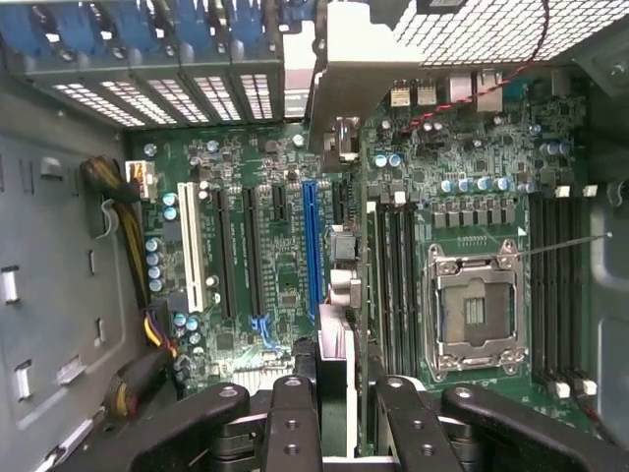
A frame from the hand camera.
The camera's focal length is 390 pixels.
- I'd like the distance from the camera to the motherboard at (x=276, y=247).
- About 269 millimetres.
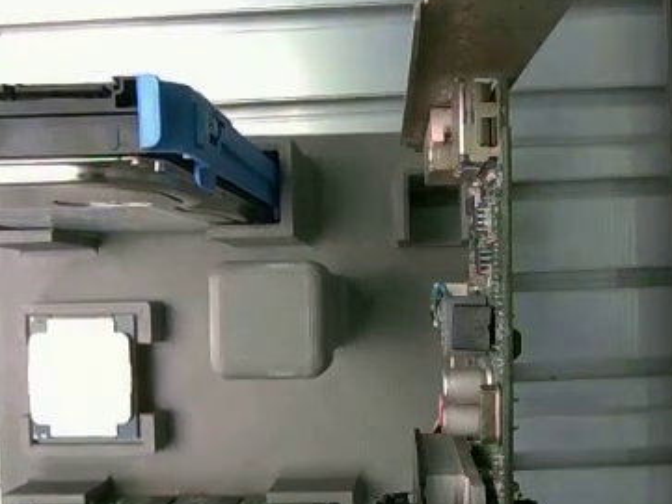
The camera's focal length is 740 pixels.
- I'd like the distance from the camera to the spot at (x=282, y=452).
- About 317 millimetres.
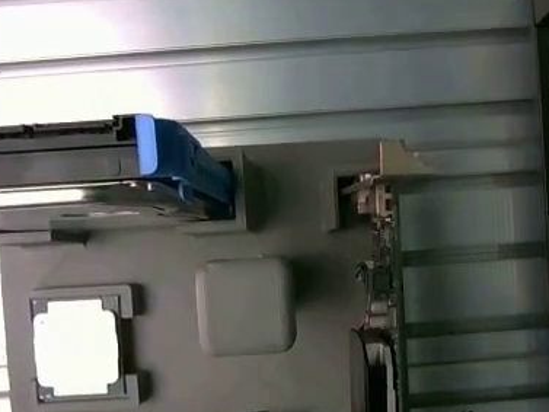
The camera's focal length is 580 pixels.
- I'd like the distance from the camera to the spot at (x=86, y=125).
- About 171 millimetres.
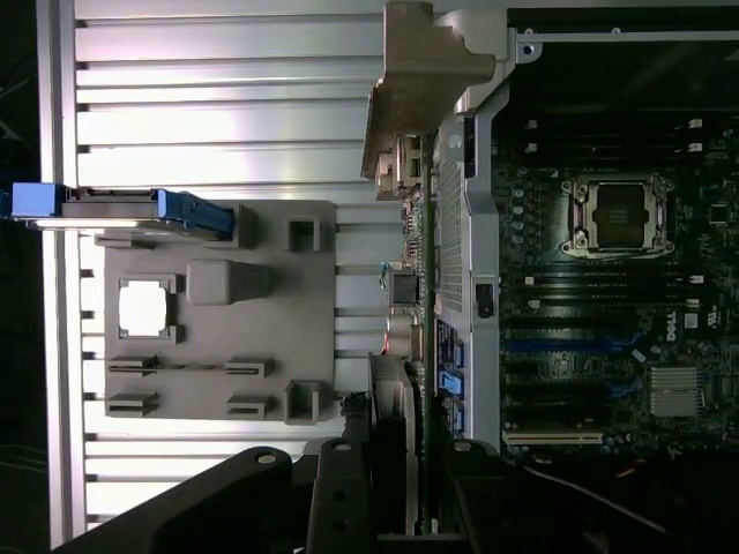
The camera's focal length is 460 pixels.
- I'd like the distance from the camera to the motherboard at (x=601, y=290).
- About 405 millimetres.
